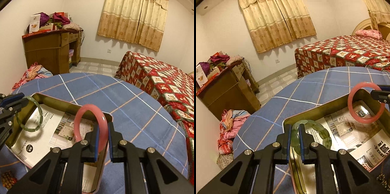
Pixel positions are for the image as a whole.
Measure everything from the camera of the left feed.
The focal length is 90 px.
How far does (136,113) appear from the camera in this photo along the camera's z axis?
0.789 ft

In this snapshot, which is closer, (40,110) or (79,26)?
(40,110)

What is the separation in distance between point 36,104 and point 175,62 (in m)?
3.056

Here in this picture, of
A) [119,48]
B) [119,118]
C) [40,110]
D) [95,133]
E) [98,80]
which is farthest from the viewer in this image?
[119,48]

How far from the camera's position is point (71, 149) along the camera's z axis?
6.2cm

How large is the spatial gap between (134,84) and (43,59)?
44.24 inches

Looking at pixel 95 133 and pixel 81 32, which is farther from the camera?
pixel 81 32

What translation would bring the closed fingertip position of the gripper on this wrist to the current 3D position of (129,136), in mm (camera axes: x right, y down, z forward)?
(65, 47, 59)

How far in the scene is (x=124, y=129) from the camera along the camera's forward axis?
0.658 feet

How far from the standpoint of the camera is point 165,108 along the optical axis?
346mm

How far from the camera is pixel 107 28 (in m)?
1.548

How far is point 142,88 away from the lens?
0.651 m

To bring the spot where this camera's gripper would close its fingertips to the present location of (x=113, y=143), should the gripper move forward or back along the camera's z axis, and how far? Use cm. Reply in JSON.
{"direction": "back", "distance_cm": 5.6}

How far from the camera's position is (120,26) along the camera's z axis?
4.785 feet

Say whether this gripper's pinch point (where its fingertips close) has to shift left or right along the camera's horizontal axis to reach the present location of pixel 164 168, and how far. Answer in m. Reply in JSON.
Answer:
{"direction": "right", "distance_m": 0.037}

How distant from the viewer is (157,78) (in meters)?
0.504

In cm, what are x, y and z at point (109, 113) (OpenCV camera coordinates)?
(2.4, 3.2, 17.3)

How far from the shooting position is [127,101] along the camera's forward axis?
27.3 cm

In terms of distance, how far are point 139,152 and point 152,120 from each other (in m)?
0.203

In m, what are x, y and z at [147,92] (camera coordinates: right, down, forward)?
(0.346, -0.036, 0.563)

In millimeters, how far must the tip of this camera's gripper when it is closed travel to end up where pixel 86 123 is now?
83

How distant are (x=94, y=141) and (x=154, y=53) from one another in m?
2.525

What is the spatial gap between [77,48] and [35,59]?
37.00 inches

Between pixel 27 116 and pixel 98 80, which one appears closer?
pixel 27 116

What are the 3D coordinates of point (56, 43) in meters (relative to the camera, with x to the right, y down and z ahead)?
(-0.463, -0.617, 0.840)

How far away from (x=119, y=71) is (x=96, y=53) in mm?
957

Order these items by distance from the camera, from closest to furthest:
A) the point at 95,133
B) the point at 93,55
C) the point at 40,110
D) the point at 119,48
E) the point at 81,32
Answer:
the point at 95,133 → the point at 40,110 → the point at 81,32 → the point at 119,48 → the point at 93,55
